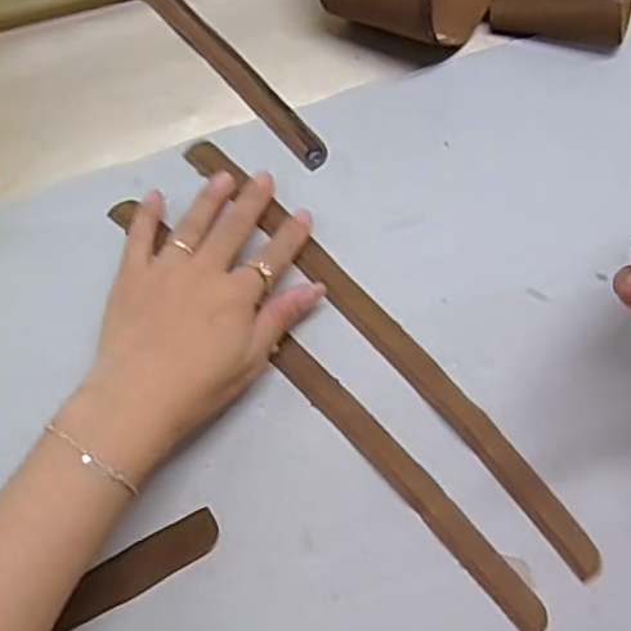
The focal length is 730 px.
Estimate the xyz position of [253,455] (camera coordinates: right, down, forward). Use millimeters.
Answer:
(-34, 75, 387)

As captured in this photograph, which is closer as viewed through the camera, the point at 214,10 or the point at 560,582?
the point at 560,582

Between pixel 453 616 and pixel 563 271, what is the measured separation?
0.20 m

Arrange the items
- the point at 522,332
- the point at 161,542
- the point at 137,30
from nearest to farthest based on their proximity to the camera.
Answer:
the point at 161,542, the point at 522,332, the point at 137,30

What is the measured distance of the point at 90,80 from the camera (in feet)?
1.48

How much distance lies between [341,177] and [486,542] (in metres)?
0.22

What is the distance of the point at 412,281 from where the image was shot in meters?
0.42

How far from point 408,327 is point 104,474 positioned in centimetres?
18.3

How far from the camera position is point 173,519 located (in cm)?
37.4

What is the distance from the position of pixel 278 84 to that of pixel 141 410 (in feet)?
0.75

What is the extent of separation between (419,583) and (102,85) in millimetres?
345

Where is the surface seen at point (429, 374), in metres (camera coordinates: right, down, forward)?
(0.062, 0.032, 0.403)

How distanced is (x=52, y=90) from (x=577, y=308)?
1.114 ft

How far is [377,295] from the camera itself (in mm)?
417

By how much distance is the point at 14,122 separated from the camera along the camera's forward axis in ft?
1.44

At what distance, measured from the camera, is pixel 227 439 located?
1.275ft

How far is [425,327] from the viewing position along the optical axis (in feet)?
1.35

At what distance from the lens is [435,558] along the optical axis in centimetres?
37.7

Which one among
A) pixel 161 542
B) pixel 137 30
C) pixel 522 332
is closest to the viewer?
pixel 161 542

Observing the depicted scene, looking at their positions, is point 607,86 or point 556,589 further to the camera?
point 607,86

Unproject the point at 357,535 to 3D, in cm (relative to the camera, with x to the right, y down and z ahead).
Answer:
(2.2, 11.5, 38.0)

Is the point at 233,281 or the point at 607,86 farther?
the point at 607,86

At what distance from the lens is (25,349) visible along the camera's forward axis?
396 millimetres
